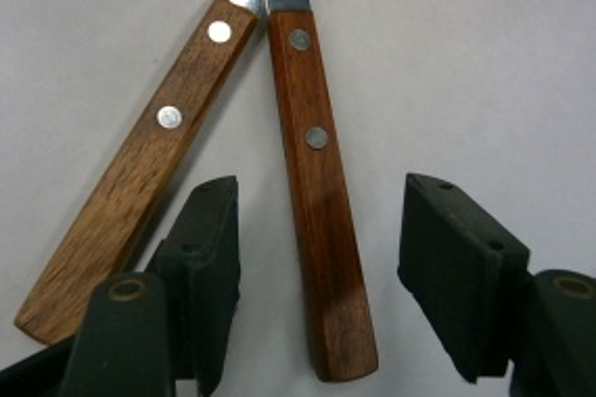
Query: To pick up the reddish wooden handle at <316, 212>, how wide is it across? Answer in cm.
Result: 1.5 centimeters
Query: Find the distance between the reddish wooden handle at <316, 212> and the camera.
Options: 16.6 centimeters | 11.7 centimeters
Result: 11.7 centimeters
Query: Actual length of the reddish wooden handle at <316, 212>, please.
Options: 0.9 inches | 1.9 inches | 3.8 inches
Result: 3.8 inches
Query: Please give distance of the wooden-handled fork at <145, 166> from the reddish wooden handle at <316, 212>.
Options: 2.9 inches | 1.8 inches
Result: 1.8 inches
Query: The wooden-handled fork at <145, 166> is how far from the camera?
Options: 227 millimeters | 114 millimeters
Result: 114 millimeters
